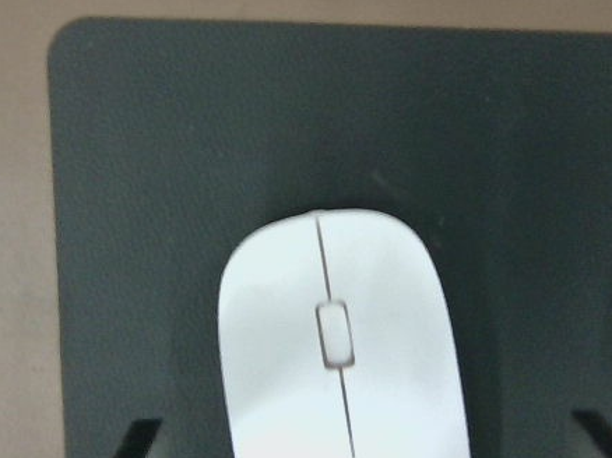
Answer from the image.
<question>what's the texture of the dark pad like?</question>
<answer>fine, leather-like grain</answer>
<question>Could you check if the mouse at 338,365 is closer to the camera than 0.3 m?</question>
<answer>Yes.</answer>
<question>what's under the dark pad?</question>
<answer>It's lying on a plain beige or tan surface.</answer>
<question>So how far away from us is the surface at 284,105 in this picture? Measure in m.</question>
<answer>0.165</answer>
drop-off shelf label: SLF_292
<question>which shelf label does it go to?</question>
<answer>SLF_292</answer>
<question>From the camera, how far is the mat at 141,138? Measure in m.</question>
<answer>0.166</answer>
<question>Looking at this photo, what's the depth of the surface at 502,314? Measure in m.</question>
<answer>0.179</answer>
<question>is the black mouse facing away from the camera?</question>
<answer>The mouse is white, not black.</answer>
